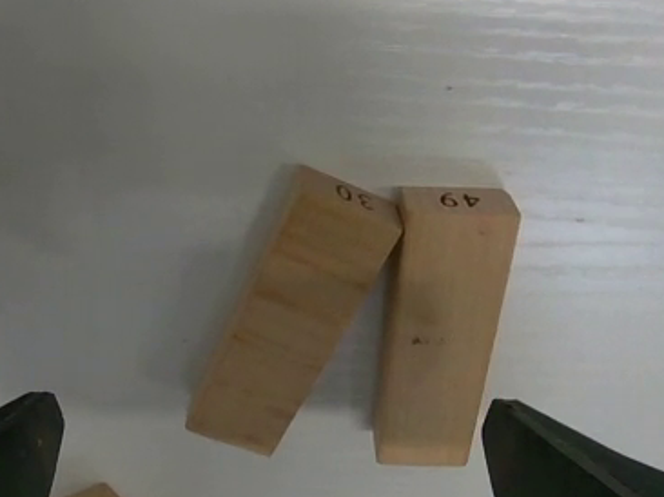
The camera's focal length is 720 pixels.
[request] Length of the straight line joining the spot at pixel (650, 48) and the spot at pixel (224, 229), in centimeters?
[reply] Around 9.9cm.
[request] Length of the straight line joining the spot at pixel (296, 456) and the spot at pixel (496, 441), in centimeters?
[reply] Around 8.1cm.
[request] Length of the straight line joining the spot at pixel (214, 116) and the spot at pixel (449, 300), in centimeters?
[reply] Around 6.7cm.
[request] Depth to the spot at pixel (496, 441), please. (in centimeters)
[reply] Around 14.0cm.
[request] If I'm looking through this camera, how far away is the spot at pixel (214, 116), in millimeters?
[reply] Around 156mm.
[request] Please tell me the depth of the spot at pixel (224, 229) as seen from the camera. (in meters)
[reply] Around 0.169m.
